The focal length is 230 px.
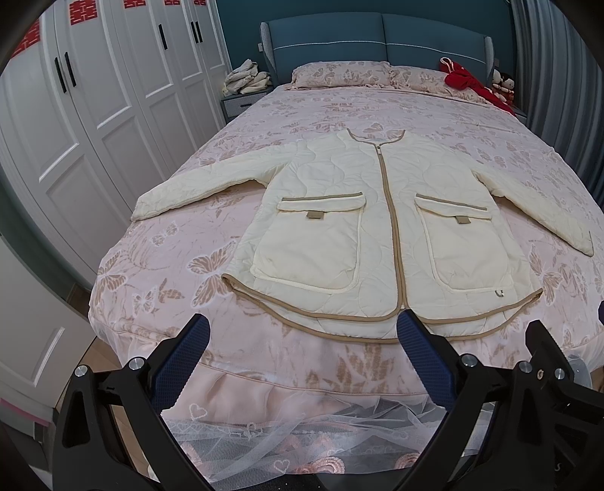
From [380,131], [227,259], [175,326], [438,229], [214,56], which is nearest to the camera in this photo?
[175,326]

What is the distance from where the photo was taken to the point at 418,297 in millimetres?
269

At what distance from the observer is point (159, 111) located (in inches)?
42.23

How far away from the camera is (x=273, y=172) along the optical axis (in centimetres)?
50.8

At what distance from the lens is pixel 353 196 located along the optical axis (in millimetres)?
428

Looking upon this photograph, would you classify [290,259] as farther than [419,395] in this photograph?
Yes

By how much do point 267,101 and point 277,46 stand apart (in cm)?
80.2

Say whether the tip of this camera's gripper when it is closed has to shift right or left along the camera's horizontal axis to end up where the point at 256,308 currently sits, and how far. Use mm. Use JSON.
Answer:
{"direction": "left", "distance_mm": 64}

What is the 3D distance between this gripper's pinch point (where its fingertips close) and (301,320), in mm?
175

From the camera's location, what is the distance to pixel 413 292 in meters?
0.28

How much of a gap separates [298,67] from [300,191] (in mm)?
1593

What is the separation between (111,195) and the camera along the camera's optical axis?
86.8 centimetres

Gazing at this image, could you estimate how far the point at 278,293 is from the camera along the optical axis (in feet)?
1.00

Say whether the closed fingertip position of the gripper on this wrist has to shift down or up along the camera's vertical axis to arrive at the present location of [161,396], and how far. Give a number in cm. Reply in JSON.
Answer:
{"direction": "down", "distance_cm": 1.9}

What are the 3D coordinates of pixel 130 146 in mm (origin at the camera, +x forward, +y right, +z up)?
(931, -941, 543)

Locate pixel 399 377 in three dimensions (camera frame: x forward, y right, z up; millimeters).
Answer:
(233, 120, -162)

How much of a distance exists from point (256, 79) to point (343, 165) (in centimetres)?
164.6

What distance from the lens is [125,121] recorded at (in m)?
0.84

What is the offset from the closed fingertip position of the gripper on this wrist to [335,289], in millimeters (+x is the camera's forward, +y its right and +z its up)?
(165, 43, -23)

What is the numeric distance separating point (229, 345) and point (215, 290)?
0.10m

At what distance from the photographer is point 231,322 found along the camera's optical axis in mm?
304

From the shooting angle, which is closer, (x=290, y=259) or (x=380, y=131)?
(x=290, y=259)

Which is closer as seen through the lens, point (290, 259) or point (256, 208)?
point (290, 259)

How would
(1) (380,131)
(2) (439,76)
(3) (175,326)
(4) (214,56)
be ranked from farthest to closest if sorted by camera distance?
(4) (214,56)
(2) (439,76)
(1) (380,131)
(3) (175,326)

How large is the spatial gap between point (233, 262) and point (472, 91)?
5.858 feet

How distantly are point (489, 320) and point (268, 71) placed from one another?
2.23 m

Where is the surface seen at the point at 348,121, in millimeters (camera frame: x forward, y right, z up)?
(766, 172, 462)
